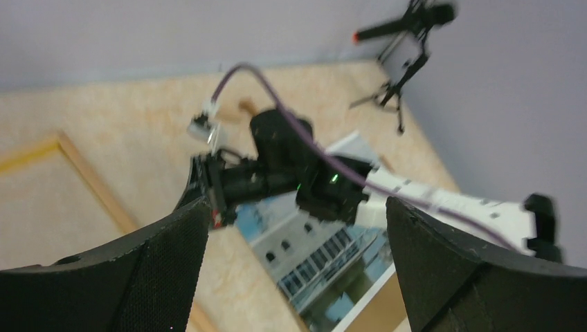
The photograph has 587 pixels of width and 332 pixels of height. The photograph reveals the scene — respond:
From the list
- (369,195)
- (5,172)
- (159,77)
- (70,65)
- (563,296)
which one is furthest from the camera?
(159,77)

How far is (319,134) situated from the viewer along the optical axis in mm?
717

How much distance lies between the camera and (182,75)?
0.643m

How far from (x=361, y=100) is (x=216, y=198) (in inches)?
22.90

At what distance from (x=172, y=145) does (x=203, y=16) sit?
25.2cm

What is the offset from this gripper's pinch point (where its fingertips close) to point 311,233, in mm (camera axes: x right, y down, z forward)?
(25, 113, 437)

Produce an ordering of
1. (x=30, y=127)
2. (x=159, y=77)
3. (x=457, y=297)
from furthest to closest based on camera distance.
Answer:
(x=159, y=77)
(x=30, y=127)
(x=457, y=297)

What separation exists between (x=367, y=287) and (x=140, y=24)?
0.640 meters

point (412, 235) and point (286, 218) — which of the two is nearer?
point (412, 235)

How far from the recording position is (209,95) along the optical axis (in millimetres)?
646

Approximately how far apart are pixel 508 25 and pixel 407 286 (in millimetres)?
812

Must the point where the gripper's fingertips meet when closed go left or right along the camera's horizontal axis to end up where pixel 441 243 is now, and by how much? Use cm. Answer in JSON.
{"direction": "right", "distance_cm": 4.4}

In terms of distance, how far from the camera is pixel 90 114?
1.737 feet

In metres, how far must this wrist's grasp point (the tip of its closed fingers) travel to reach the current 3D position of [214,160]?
0.258

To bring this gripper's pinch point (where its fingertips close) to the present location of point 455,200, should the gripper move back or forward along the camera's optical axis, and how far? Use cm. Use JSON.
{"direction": "forward", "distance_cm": 18.5}

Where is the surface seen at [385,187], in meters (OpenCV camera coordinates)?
(0.103, 0.025, 0.351)

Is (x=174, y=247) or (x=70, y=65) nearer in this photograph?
(x=174, y=247)

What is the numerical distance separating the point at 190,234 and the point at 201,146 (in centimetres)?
49.3

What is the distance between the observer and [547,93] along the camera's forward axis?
65.8 cm

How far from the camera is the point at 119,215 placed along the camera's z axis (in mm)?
474

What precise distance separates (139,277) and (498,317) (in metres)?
0.090

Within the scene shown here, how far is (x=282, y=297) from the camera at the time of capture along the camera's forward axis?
1.689 ft

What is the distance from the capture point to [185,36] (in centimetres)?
58.4

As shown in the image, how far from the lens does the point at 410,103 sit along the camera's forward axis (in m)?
0.921

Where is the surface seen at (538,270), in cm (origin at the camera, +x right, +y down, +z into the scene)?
(5.0, 2.2, 6.2)

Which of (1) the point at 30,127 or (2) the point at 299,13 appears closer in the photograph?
(1) the point at 30,127

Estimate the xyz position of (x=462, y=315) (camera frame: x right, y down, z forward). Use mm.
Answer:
(44, 41, 80)
